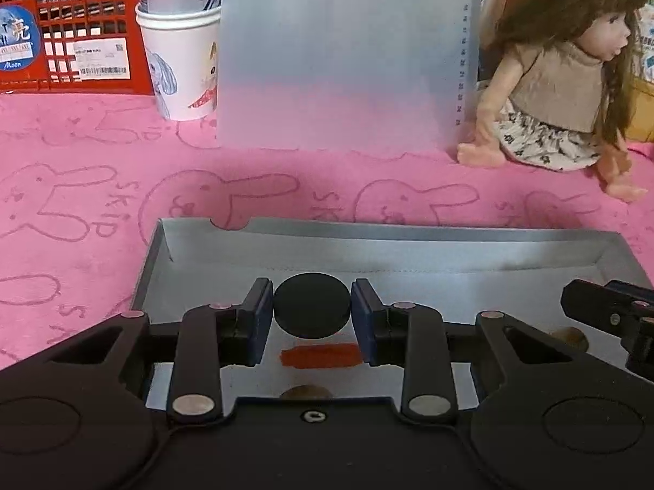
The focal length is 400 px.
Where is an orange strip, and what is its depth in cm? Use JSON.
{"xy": [322, 355], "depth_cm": 18.0}
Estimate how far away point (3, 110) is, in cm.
32.5
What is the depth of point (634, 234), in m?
0.288
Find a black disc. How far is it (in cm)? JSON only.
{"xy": [311, 306], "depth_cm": 15.9}
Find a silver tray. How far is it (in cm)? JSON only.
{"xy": [370, 247], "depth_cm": 21.6}
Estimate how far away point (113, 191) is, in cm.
25.8
